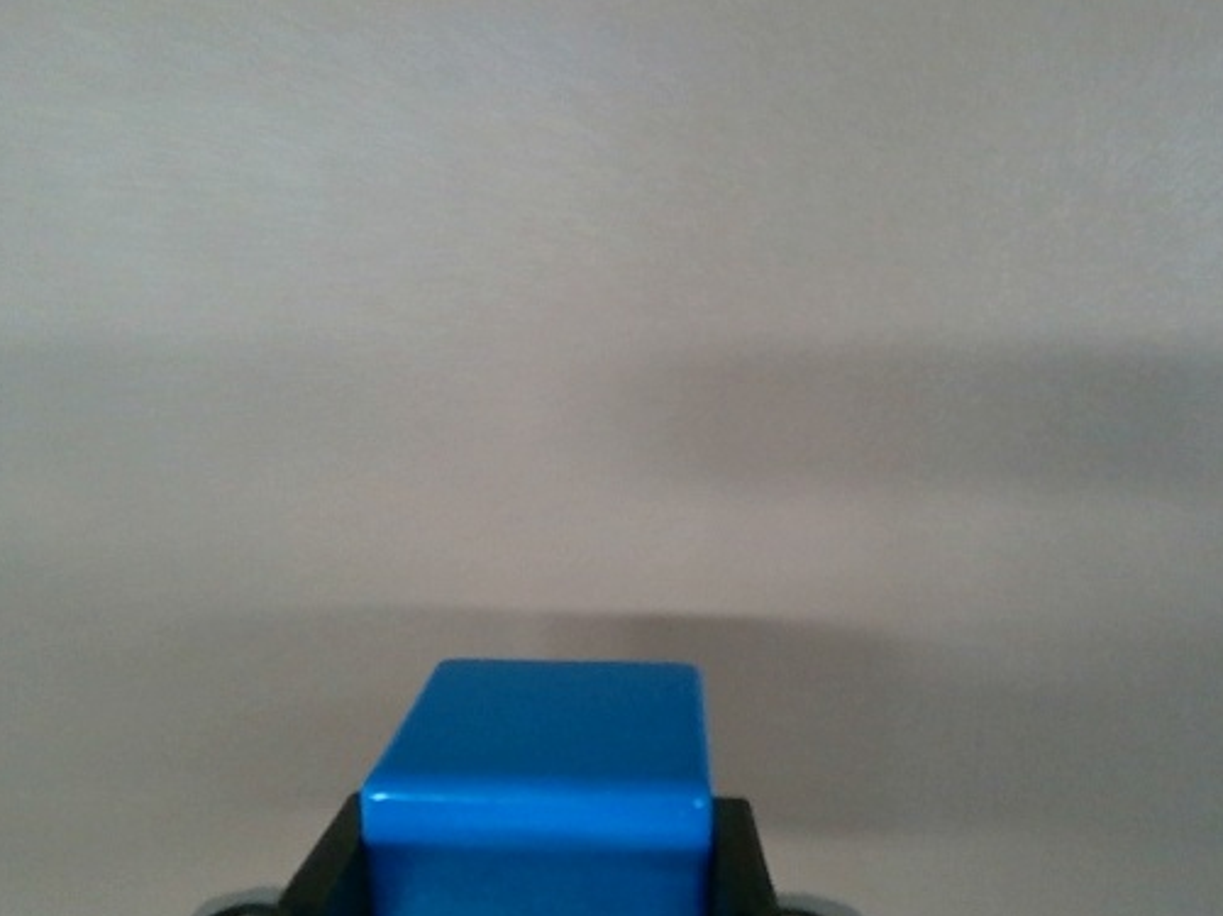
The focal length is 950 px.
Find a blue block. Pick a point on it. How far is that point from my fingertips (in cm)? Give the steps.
Where the fingertips would meet: pixel (554, 848), depth ≈ 16.4 cm
Blue block: pixel (538, 804), depth ≈ 13.3 cm
Ahead = object depth − fingertip depth = 13.3 − 16.4 = -3.1 cm
Right of the fingertips ≈ 0.0 cm
Down from the fingertips ≈ -1.8 cm
Straight-line distance = √(ahead² + right² + down²) = √((-3.1)² + 0.0² + (-1.8)²) = 3.6 cm
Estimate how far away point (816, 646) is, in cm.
22.7
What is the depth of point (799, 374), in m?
0.21
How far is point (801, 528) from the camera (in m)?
0.22
